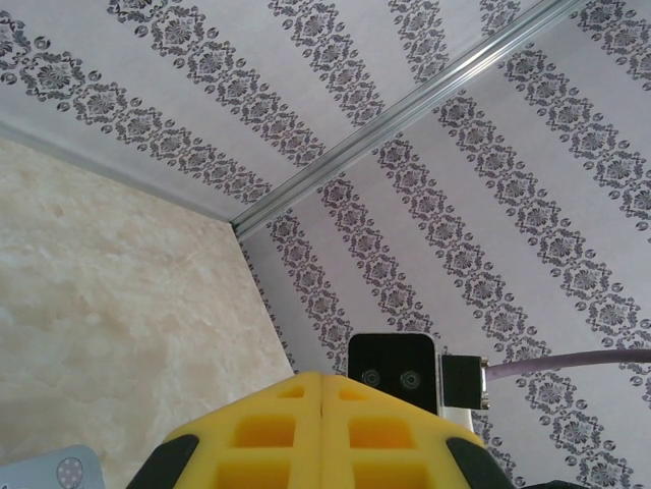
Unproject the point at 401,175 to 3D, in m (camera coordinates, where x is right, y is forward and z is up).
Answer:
(0.156, 0.758, 0.136)

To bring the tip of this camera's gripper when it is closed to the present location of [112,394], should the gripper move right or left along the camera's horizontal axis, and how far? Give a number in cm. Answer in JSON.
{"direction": "left", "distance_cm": 19.3}

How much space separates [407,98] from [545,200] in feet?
1.007

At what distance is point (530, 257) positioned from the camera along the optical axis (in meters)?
0.643

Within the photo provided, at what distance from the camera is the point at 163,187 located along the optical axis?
26.26 inches

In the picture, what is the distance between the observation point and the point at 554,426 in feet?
1.930

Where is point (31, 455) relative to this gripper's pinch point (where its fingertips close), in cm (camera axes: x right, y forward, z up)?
(-20.9, 19.3, -11.6)

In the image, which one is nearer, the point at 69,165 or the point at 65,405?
the point at 65,405

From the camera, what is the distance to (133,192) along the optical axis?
57.2 centimetres

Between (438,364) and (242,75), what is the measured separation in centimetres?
50.2

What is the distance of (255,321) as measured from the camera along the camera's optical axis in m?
0.672

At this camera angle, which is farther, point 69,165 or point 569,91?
point 569,91

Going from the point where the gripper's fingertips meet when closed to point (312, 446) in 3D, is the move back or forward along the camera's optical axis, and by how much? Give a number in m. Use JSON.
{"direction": "back", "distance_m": 0.032}

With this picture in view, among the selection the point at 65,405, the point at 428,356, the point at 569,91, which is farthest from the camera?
the point at 569,91

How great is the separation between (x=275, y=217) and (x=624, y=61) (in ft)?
2.179

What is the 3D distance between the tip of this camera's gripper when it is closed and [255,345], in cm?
55.9

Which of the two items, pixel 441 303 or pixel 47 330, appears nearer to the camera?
pixel 47 330

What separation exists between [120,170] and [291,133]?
28.6 centimetres

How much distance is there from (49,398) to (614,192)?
30.07 inches

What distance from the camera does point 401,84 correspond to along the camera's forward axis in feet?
2.354

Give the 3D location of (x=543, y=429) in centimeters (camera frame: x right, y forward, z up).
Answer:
(33.7, 59.3, -27.2)

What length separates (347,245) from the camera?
777mm

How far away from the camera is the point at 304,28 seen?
532 millimetres

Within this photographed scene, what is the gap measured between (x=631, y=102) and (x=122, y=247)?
779 millimetres

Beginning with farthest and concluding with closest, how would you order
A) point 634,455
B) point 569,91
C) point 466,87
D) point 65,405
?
1. point 466,87
2. point 569,91
3. point 634,455
4. point 65,405

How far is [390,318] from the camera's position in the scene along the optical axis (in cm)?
71.7

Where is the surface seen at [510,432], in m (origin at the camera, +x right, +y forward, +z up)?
(0.294, 0.609, -0.283)
